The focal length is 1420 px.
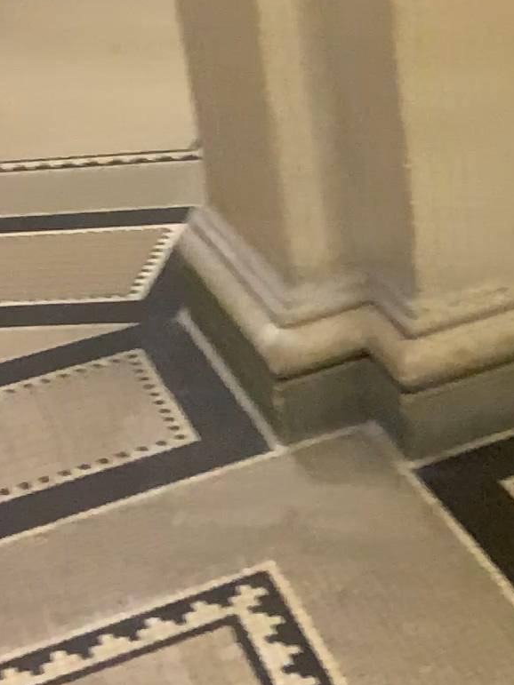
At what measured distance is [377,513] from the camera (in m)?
2.57

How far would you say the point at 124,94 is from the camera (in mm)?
4942

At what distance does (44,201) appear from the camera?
165 inches

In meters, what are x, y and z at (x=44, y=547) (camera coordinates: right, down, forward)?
(-0.39, 0.37, 2.64)

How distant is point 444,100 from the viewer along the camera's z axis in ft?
8.26

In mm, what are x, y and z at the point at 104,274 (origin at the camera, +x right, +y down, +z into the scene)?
(-394, -178, 3662)

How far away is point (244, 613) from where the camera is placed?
7.80 feet

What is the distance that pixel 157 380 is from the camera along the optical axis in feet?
10.2

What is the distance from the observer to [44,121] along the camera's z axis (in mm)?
4786

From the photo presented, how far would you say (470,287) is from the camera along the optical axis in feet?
8.83

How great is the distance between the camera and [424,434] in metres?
2.71
